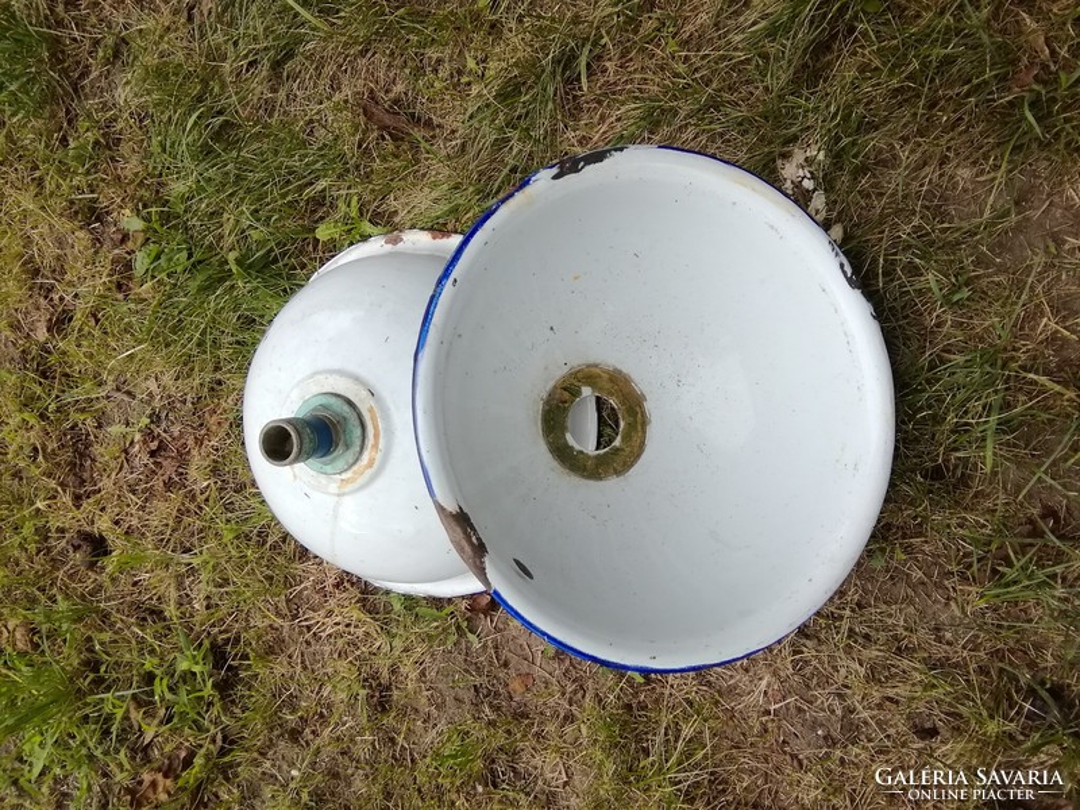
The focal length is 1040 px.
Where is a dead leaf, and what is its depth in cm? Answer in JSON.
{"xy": [389, 119], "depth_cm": 89.0}
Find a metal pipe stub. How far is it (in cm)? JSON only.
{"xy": [316, 435], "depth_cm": 64.7}
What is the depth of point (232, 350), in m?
0.909
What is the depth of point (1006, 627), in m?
0.819
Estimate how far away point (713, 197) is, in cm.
63.0
